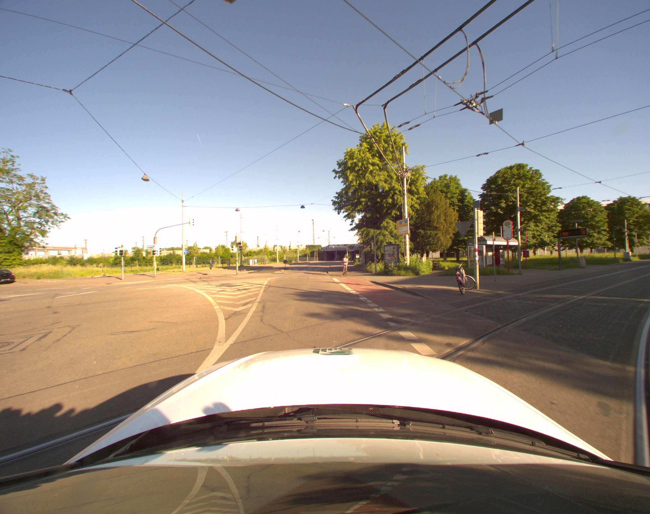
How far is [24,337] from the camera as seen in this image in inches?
197

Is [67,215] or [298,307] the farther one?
[67,215]

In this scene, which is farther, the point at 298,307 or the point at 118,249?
the point at 118,249

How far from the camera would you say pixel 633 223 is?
53256 millimetres

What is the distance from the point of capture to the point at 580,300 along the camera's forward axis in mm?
7920

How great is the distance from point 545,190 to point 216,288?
36.7 meters

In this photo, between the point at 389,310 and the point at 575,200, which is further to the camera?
the point at 575,200

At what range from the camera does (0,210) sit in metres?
31.6

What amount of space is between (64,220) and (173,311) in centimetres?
4632

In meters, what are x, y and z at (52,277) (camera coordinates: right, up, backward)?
(-30.29, -2.34, -26.59)

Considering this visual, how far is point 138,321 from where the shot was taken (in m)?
6.11

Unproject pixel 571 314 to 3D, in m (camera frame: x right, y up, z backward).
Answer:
(6.03, -1.45, -6.07)

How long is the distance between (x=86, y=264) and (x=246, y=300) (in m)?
36.5

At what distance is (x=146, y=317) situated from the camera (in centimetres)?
652

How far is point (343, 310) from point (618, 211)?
83.5 metres

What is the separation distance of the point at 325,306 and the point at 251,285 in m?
6.98

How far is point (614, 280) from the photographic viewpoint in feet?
43.2

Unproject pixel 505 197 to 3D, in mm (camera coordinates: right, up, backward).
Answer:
(23434, 7602, -32438)

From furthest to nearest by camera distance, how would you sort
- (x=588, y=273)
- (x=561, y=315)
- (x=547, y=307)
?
(x=588, y=273), (x=547, y=307), (x=561, y=315)

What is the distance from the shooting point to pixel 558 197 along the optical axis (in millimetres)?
29244

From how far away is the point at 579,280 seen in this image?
43.6ft

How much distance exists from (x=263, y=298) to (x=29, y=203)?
152 feet

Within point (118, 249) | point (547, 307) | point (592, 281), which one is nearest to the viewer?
point (547, 307)
